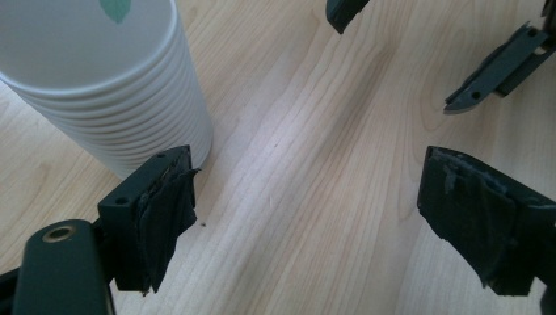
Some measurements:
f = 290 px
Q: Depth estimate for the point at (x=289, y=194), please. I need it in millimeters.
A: 185 millimeters
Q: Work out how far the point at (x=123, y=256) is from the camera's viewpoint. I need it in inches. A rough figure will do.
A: 3 inches
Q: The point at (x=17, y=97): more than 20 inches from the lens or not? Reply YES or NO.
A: NO
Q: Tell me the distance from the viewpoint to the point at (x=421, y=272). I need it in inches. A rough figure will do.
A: 7 inches
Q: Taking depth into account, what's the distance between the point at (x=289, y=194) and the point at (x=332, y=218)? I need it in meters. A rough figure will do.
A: 0.03 meters
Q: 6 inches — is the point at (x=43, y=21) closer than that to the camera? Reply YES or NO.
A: YES
